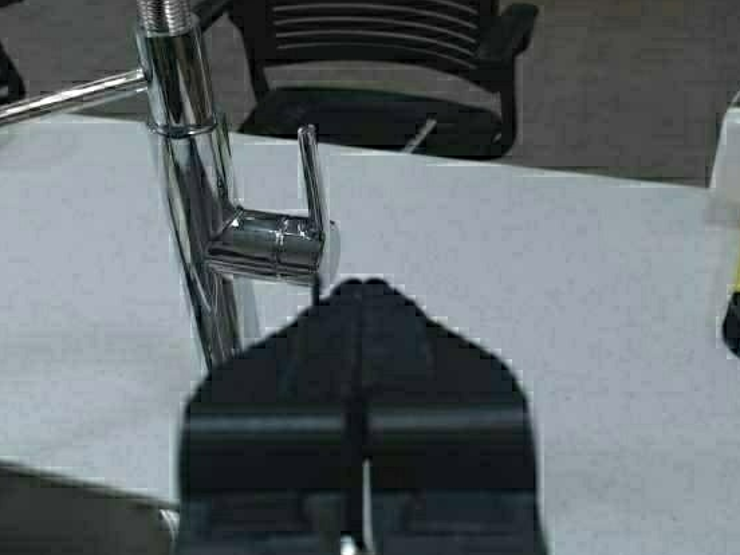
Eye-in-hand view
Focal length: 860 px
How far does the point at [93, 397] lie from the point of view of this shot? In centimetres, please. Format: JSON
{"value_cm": 62.8}

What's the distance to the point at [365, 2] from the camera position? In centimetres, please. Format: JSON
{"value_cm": 147.3}

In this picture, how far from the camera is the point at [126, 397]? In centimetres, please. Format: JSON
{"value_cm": 62.8}

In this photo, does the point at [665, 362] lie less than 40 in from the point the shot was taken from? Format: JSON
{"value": true}

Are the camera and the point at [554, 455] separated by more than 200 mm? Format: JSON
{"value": true}

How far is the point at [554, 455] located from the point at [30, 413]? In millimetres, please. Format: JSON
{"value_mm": 364}

